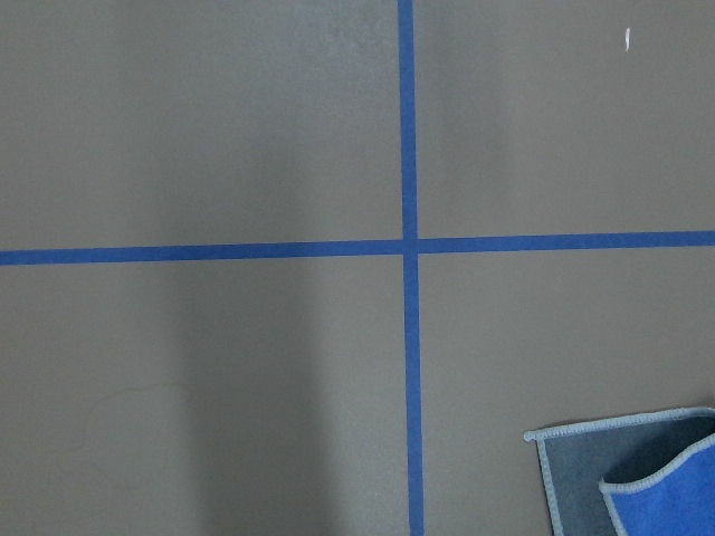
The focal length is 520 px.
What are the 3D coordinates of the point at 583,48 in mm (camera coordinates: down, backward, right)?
(-145, -343, 150)

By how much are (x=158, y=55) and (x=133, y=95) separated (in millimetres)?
32

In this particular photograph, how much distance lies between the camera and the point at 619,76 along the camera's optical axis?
0.343 meters

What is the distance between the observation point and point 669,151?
1.127 feet

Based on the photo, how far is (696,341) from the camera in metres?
0.347

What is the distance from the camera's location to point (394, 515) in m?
0.353

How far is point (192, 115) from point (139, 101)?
3.8 centimetres

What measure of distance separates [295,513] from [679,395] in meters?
0.273

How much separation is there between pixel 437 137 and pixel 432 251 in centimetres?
7.6

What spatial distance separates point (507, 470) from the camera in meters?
0.351

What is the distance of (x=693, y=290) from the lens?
345mm

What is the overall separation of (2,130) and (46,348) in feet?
0.503

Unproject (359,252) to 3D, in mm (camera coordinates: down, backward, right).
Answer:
(-9, -350, 0)

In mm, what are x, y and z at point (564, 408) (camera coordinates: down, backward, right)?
(96, -350, 139)

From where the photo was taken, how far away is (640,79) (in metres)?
0.343

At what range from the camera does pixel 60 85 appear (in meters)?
0.351

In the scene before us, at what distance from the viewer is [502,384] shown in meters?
0.350

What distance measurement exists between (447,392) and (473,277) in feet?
0.263
